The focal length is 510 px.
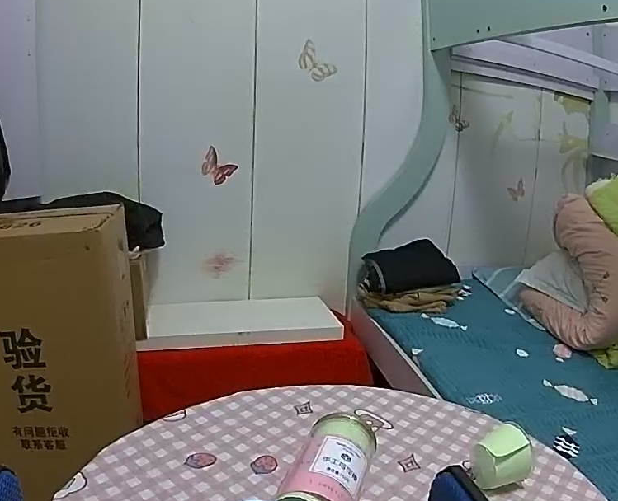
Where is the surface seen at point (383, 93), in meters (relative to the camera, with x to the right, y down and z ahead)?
(0.286, -0.584, 1.825)

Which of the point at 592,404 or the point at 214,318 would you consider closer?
the point at 592,404

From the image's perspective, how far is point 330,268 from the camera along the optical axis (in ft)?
6.396

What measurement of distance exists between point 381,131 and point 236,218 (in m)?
0.630

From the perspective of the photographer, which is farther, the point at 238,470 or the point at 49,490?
the point at 49,490

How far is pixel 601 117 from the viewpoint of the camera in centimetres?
200.8

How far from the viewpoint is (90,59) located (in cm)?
154.9

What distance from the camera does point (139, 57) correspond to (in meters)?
1.594

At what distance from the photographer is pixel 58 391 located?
106.7 centimetres

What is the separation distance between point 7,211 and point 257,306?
3.096 feet

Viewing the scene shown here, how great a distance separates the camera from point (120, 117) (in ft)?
5.335

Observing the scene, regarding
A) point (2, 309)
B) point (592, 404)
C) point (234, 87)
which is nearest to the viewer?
point (2, 309)

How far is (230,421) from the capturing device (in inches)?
22.22

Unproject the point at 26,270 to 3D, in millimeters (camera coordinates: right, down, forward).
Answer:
(-600, 29, 976)

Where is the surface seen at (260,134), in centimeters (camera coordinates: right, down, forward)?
(-16.1, -41.0, 176.3)

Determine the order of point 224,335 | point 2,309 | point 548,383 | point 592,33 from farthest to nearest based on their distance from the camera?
point 592,33 → point 224,335 → point 548,383 → point 2,309

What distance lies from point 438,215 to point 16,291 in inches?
60.87

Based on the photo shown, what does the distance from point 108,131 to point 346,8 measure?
95.4 cm

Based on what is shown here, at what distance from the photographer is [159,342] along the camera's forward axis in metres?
1.505

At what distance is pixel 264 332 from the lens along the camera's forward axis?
160.5 cm

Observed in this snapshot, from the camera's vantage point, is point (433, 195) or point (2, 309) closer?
point (2, 309)

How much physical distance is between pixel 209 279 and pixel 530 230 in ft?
4.533

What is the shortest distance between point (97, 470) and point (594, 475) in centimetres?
96.2
